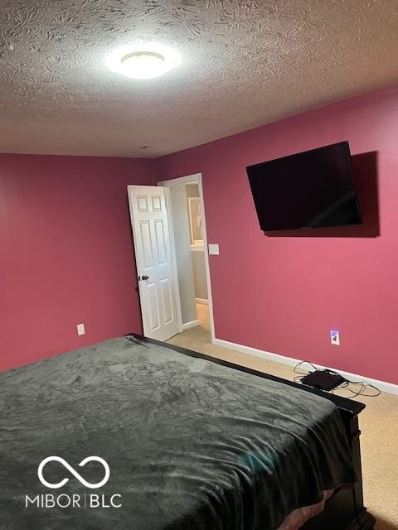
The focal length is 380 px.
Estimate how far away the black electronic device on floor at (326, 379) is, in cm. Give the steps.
Edge pixels: (305, 375), (345, 382)
Actual size ≈ 35.0 cm
Size in the image = sqrt((345 - 305)^2 + (382 - 375)^2) = 41 px
Distance = focal length * actual size / size in the image = 380 * 35.0 / 41 = 324.4 cm
